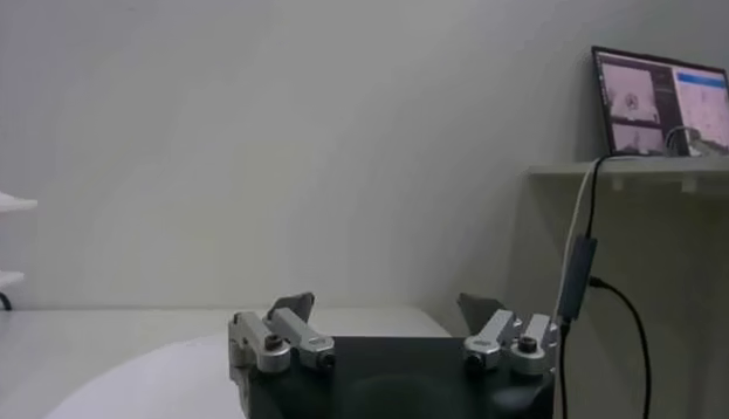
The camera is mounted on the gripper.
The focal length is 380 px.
- Give the depth of the surface at (x=93, y=95) relative to the camera. [cm] Return JSON.
- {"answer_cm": 57.5}
- How much distance separates the camera from the plate located at (x=144, y=369) (cm)? Return JSON.
- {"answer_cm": 38.0}
- From the camera's viewpoint, is the surface at (x=703, y=328) closer in than the surface at (x=521, y=164)? Return JSON.
- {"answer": false}
- Report the depth value at the surface at (x=511, y=143). [cm] Return JSON.
- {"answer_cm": 73.8}
